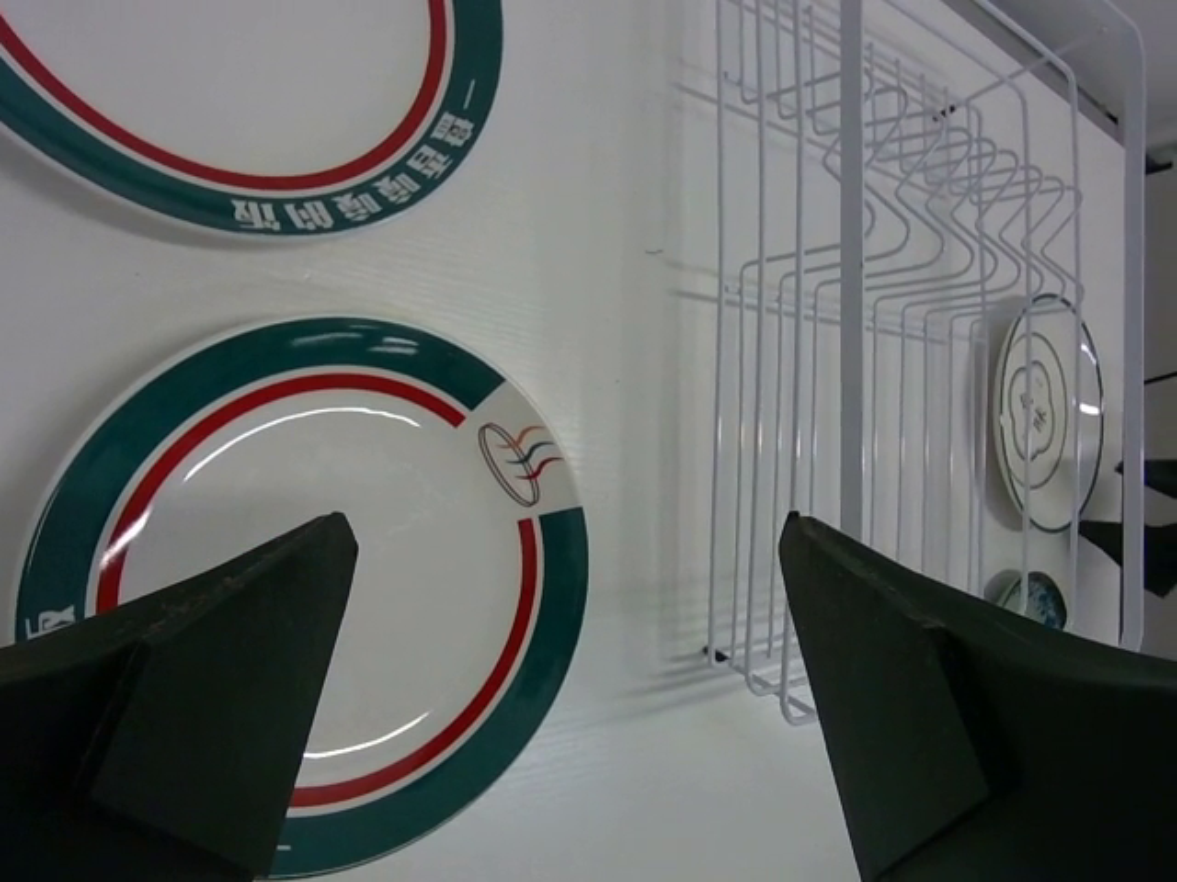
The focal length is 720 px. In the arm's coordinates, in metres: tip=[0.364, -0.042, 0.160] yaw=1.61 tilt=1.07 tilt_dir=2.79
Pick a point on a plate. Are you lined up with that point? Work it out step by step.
Plate: pixel (284, 423)
Going straight down, the gripper lands at: (344, 517)
Gap right in the image ≈ -0.024 m
Gap up in the image ≈ 0.034 m
Image right, in the arm's axes = (cos(yaw), sin(yaw)) = (cos(1.61), sin(1.61)) = (-0.039, 0.999)
Image up, in the arm's axes = (-sin(yaw), cos(yaw)) = (-0.999, -0.039)
Move = gap right × image right + gap up × image up = -0.024 × (-0.039, 0.999) + 0.034 × (-0.999, -0.039) = (-0.033, -0.025) m
Target = tip + move = (0.364, -0.042) + (-0.033, -0.025) = (0.331, -0.067) m
Length of the move = √((-0.033)² + (-0.025)²) = 0.041 m
Lined up (within 0.02 m)? 0.041 ≥ 0.02, so no
